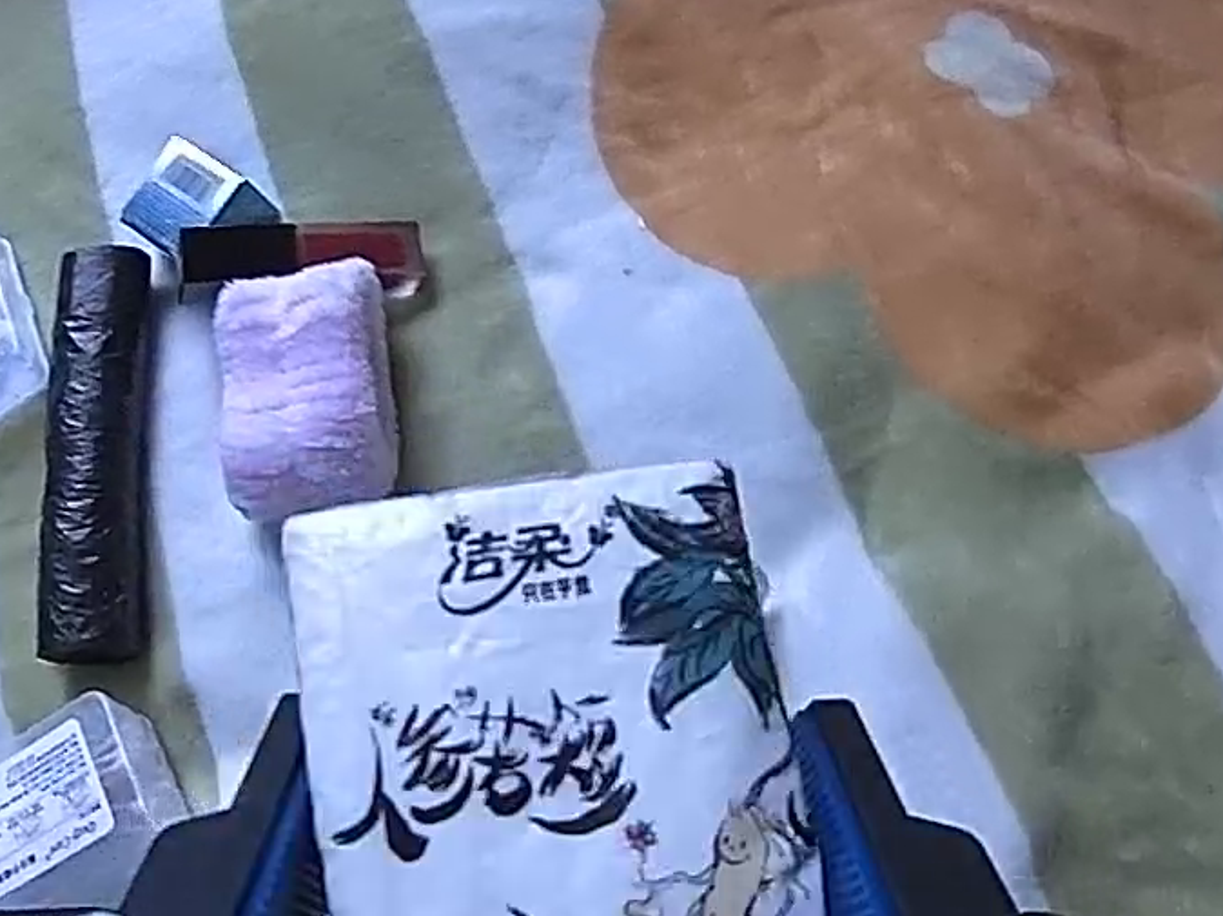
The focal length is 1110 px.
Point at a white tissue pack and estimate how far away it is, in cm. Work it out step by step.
Location: (572, 867)
Edge pixels: (317, 825), (791, 761)
Size in pixels = √((791 − 317)² + (825 − 761)²) = 478 px
Physical size ≈ 4.5 cm
Depth = focal length × physical size / size in pixels = 1110 × 4.5 / 478 = 10.4 cm
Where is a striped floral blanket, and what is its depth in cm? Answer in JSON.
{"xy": [944, 24], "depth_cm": 36.7}
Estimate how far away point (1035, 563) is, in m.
0.292
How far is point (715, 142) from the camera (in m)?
0.379
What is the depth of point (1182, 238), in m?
0.328
